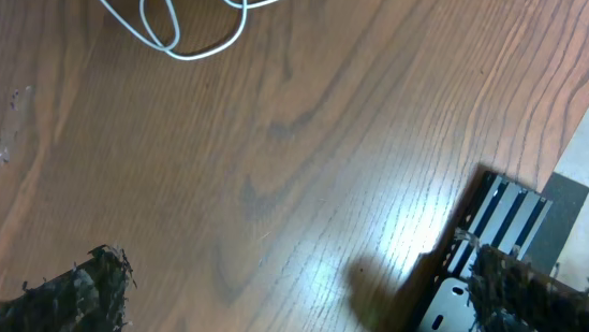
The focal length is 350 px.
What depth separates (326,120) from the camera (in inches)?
13.08

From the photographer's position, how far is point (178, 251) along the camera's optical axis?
0.348m

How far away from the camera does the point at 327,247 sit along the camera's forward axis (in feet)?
1.146

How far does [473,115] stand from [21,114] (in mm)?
435

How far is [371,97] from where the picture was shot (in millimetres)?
330

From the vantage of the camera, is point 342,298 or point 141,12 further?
point 342,298

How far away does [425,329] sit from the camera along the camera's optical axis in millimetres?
332

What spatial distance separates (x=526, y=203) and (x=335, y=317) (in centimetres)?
21.6

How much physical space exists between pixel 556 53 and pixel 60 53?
0.470 metres

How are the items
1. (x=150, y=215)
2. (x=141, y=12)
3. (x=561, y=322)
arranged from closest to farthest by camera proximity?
(x=561, y=322)
(x=141, y=12)
(x=150, y=215)

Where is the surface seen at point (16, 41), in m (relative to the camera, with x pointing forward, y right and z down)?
(0.318, -0.262, -0.118)

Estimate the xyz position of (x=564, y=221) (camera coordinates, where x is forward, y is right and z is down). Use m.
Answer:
(0.930, 0.718, 0.148)

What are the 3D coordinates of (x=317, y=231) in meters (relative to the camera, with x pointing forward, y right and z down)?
(0.347, 0.022, 0.064)

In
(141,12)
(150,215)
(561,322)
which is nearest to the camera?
(561,322)

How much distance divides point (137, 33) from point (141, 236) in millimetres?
196

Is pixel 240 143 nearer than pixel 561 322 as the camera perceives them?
No

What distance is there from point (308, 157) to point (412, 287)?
170 mm

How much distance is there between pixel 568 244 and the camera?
0.967 metres

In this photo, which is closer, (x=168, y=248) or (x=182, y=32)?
(x=182, y=32)

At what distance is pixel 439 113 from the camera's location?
1.093 feet

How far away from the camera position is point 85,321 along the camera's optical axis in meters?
0.083

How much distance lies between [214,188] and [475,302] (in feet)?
0.904

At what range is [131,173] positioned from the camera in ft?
1.104
